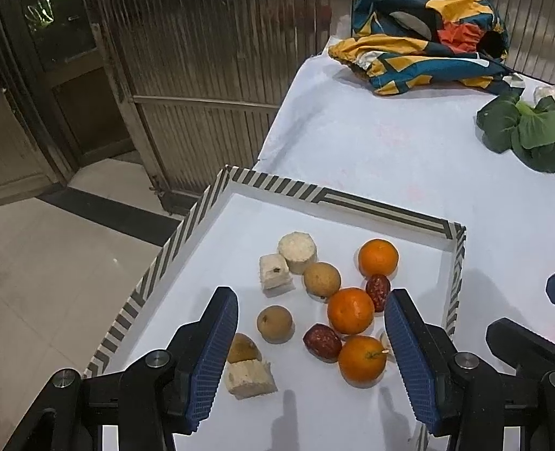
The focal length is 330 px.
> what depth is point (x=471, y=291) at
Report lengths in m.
0.242 meters
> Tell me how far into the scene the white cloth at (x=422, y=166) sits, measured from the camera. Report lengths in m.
0.337 meters
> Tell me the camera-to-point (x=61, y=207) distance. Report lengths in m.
1.518 meters
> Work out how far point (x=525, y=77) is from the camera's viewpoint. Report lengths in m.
0.464 meters
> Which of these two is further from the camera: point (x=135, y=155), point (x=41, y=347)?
point (x=135, y=155)
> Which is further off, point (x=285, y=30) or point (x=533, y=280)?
point (x=285, y=30)
